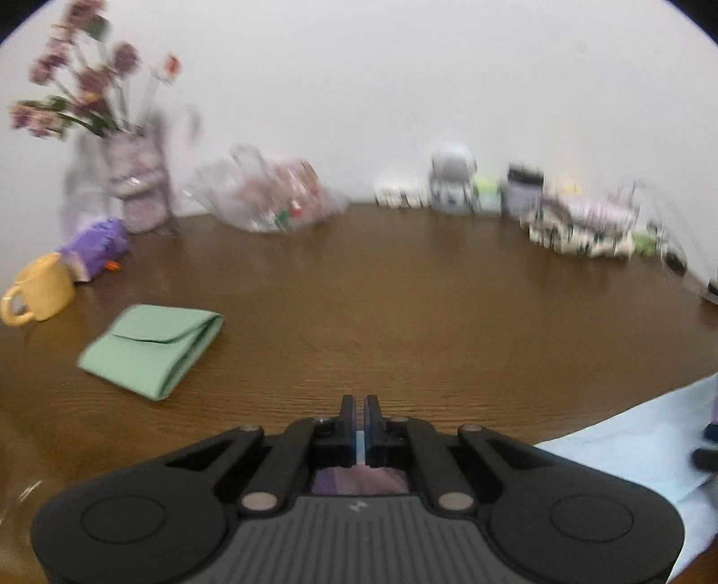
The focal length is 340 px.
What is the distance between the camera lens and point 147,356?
250mm

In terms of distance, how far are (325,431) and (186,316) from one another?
0.234m

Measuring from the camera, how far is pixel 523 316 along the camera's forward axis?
293 mm

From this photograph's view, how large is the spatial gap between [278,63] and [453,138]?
38.8 cm

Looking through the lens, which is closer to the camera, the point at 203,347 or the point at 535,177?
the point at 203,347

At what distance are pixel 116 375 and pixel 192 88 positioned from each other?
638mm

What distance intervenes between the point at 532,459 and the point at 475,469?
1.5cm

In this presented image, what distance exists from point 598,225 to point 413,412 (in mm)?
410

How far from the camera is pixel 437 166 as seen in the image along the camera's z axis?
23.14 inches

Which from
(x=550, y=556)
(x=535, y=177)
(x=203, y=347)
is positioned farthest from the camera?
(x=535, y=177)

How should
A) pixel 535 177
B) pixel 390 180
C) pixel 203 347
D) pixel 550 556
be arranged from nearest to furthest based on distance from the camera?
pixel 550 556, pixel 203 347, pixel 535 177, pixel 390 180

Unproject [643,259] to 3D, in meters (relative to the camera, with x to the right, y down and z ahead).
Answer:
(0.469, -0.109, 0.394)

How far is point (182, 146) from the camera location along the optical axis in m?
0.602

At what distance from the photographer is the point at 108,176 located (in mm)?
539

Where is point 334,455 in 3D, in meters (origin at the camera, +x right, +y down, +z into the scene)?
(-0.008, 0.040, 0.098)

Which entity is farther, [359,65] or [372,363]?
[359,65]

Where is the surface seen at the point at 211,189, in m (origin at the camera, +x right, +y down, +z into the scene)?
(-0.250, -0.230, 0.494)

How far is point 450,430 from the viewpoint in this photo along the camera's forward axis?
8.02 inches

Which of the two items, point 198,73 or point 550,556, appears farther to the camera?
point 198,73

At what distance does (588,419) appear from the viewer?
0.195 meters

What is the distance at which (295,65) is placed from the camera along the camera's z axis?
19.79 inches

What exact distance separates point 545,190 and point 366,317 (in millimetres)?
402

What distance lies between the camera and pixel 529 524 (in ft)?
0.155
